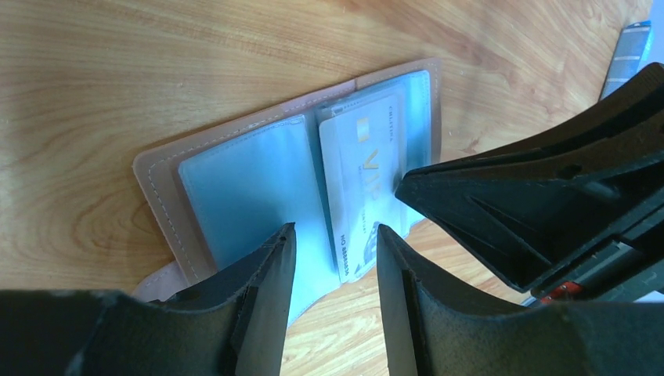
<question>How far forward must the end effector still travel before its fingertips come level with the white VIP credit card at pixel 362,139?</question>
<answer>Around 1.6 in.</answer>
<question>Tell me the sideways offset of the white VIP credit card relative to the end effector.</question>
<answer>0.5 in right.</answer>
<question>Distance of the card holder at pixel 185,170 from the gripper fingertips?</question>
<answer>Around 2.6 in.</answer>
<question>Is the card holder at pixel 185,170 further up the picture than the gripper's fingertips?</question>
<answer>Yes.</answer>
